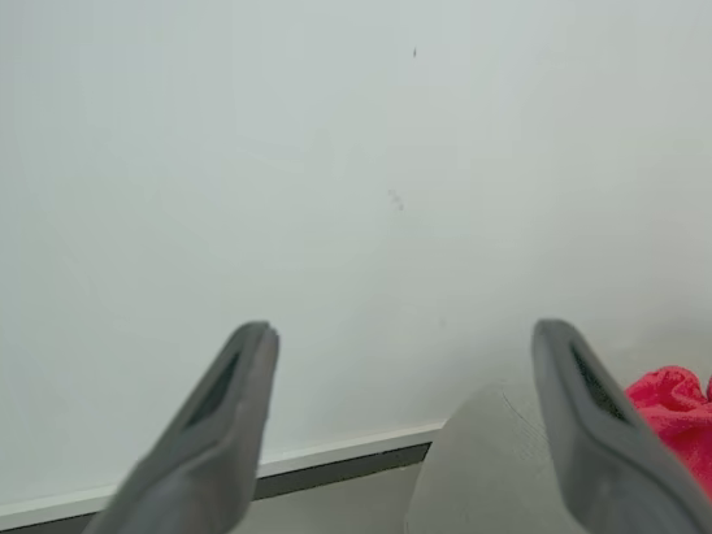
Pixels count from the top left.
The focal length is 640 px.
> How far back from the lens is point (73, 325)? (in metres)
0.629 metres
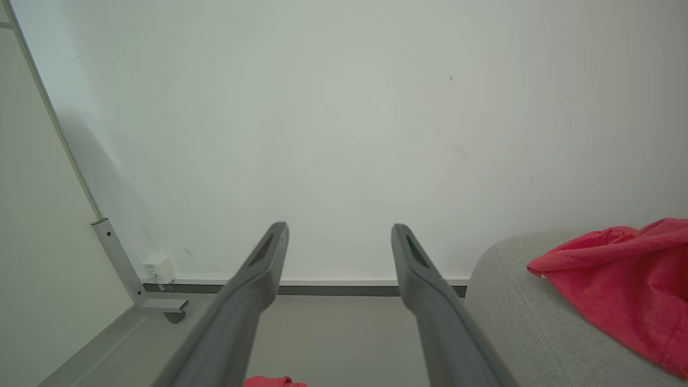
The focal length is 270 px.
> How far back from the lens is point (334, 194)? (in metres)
0.724 metres
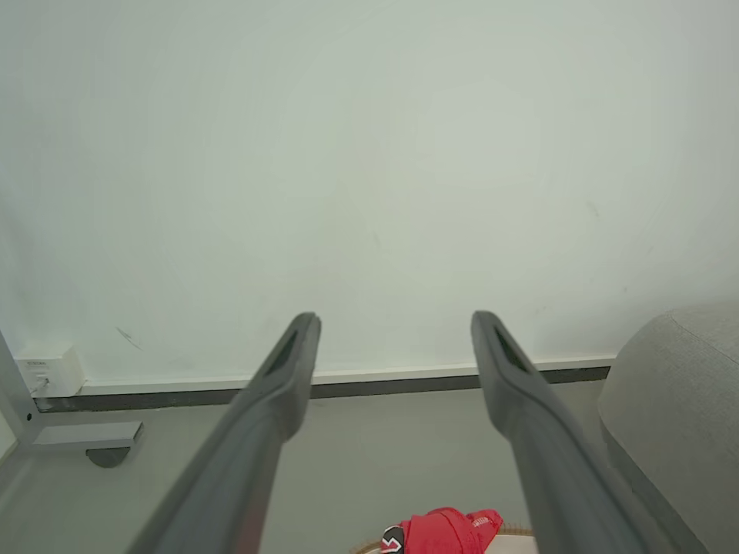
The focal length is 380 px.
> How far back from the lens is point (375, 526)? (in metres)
0.566 metres
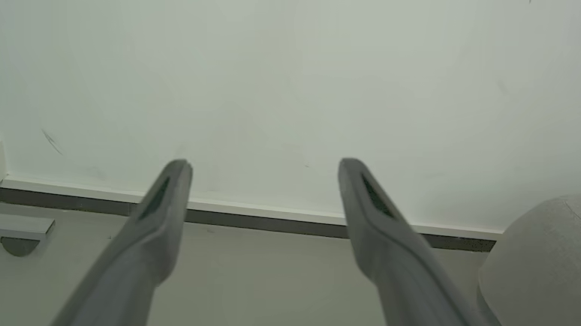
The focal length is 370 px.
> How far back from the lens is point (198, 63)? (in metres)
0.668 metres
